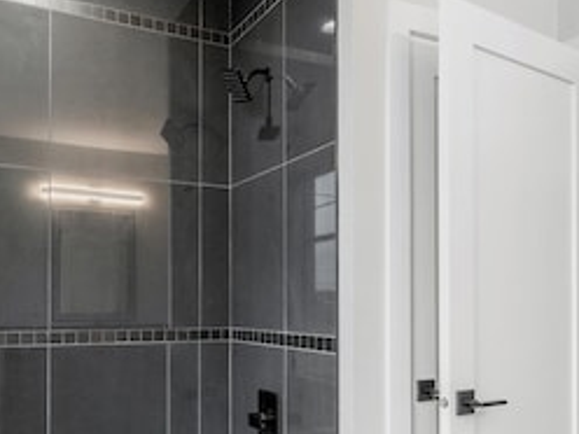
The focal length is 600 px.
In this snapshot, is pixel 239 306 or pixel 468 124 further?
pixel 239 306

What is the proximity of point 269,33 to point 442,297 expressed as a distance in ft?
4.11

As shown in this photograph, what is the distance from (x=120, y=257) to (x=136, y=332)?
1.00 ft

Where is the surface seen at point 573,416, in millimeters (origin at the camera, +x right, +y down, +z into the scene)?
(932, 674, 1998)

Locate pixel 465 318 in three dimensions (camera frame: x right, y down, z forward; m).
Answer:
(0.48, 0.29, 1.69)

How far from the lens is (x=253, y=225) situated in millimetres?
2399

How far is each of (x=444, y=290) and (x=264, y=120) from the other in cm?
104

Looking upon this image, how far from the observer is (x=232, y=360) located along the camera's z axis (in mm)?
2478

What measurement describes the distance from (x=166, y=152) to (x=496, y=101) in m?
1.26

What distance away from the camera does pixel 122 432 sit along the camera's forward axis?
7.31 feet

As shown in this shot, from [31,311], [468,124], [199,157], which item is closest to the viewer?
[468,124]

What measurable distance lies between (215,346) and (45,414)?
733 mm

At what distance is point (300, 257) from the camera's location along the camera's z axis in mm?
2061

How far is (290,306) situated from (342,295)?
33 cm

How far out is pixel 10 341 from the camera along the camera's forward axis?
207cm

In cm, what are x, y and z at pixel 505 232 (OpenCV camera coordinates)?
(63, 6, 185)

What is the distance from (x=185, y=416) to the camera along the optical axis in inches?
93.2

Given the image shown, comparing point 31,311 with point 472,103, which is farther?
point 31,311

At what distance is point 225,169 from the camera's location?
102 inches

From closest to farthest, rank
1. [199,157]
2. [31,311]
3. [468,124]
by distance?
[468,124] < [31,311] < [199,157]

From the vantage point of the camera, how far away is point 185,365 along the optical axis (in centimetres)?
241

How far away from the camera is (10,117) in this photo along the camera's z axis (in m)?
2.17

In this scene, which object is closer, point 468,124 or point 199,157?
point 468,124
